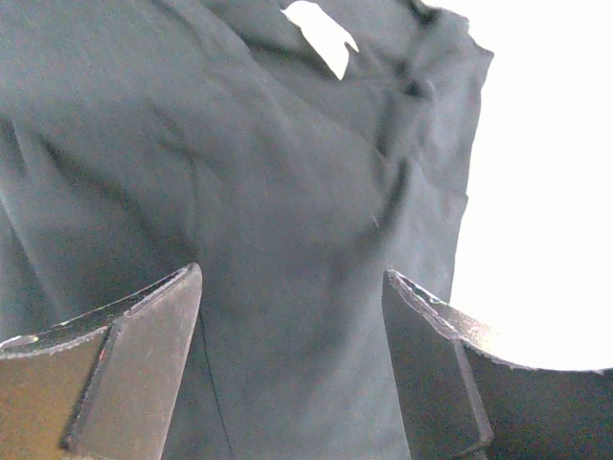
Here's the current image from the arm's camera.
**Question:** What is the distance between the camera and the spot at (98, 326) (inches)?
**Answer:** 3.3

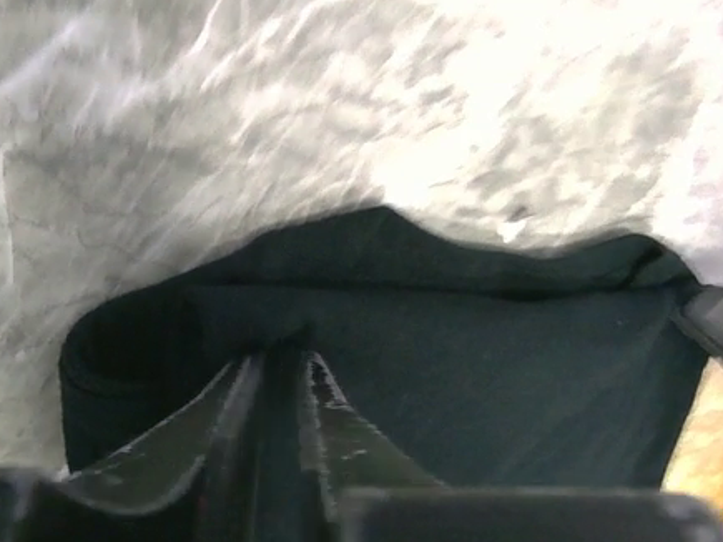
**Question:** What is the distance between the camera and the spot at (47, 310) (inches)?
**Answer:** 5.2

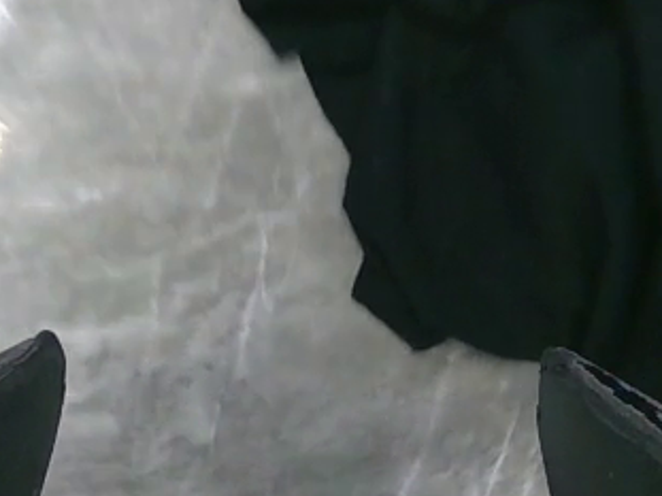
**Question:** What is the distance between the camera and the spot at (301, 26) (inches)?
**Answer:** 10.4

